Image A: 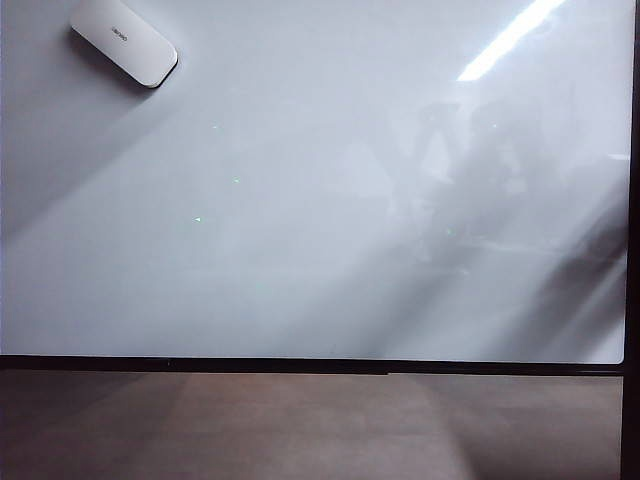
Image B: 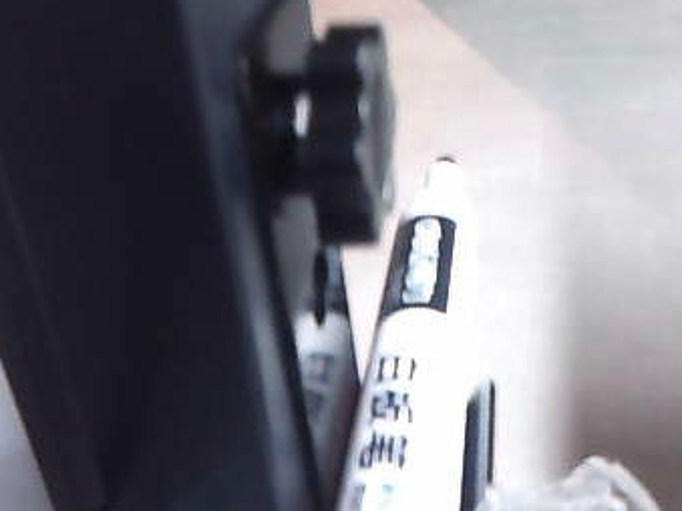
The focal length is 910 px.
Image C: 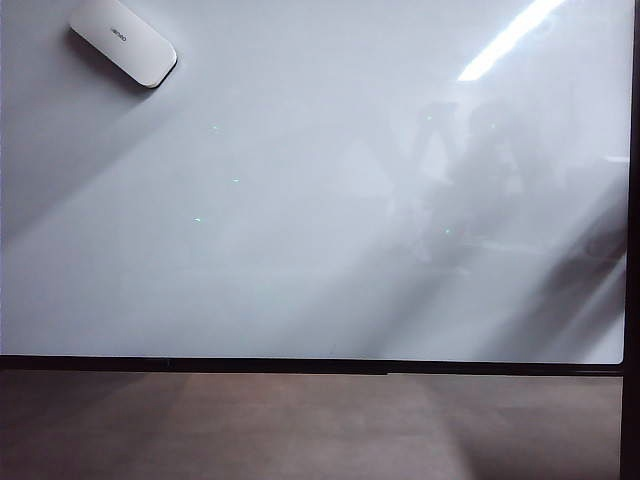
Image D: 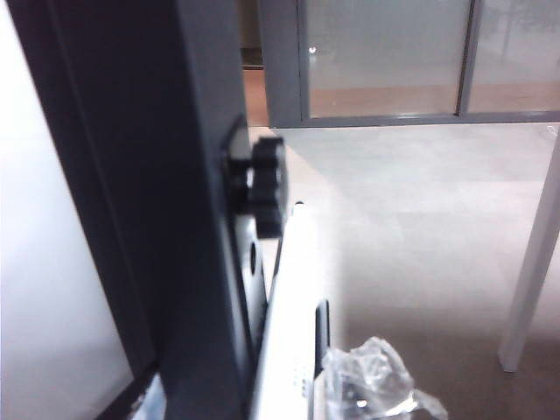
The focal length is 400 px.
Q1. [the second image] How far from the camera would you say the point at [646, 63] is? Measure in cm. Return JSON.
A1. {"result_cm": 202}

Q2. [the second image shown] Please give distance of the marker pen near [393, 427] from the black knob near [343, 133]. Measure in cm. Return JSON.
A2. {"result_cm": 5}

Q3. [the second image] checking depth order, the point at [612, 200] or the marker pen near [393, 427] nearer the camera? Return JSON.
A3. {"result": "marker pen near [393, 427]"}

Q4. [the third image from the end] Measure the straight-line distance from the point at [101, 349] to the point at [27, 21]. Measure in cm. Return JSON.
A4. {"result_cm": 3}

